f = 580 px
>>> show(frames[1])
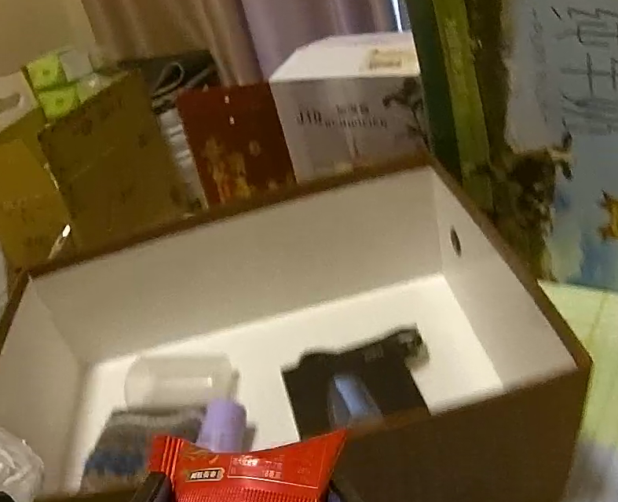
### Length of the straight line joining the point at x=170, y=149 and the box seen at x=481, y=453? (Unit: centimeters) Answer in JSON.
{"answer_cm": 131.8}

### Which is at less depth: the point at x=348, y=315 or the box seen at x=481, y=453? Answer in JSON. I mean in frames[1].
{"answer": "box seen at x=481, y=453"}

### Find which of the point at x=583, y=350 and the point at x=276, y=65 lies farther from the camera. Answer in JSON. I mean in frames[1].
{"answer": "point at x=276, y=65"}

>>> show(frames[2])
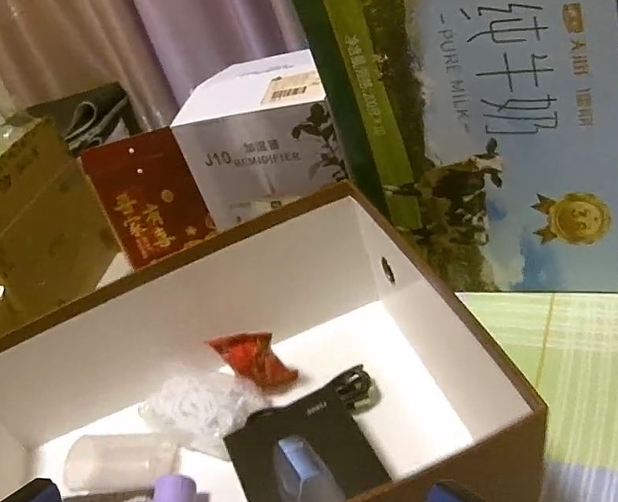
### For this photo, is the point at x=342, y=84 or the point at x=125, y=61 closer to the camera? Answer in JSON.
{"answer": "point at x=342, y=84"}

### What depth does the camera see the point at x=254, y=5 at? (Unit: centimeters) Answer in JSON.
{"answer_cm": 132.6}

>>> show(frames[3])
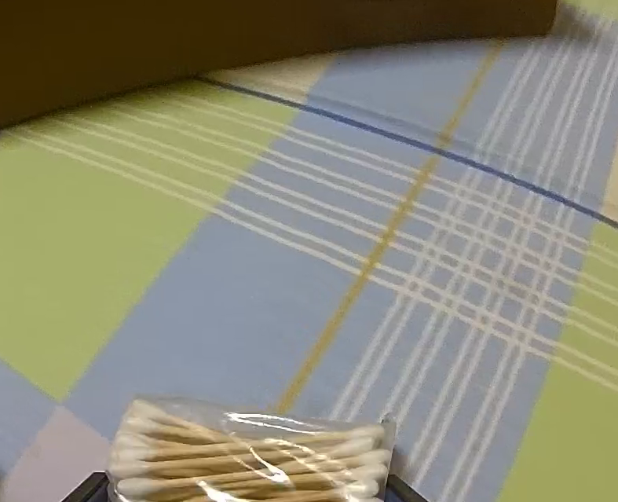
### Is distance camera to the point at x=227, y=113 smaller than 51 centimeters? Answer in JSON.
{"answer": true}

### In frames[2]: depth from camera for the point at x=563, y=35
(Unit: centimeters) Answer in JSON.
{"answer_cm": 31.8}

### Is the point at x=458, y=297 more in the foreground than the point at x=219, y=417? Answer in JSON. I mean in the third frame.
{"answer": false}

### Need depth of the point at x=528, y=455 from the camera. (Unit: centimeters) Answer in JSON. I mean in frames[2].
{"answer_cm": 23.9}

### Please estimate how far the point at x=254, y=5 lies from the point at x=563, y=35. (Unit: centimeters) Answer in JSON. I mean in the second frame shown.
{"answer_cm": 114.0}

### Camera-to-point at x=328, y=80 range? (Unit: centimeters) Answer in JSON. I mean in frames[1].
{"answer_cm": 46.2}

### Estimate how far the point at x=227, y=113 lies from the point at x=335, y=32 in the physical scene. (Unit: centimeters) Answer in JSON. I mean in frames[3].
{"answer_cm": 7.1}

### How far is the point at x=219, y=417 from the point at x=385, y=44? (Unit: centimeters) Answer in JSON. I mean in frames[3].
{"answer_cm": 23.4}

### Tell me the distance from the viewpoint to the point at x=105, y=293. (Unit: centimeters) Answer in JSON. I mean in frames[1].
{"answer_cm": 46.4}

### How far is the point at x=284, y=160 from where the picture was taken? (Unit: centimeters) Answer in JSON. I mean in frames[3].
{"answer_cm": 25.8}

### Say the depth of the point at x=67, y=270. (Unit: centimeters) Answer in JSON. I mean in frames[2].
{"answer_cm": 124.1}

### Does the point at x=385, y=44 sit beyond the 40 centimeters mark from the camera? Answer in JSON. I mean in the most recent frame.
{"answer": false}

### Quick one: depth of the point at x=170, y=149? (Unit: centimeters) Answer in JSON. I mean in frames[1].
{"answer_cm": 145.4}

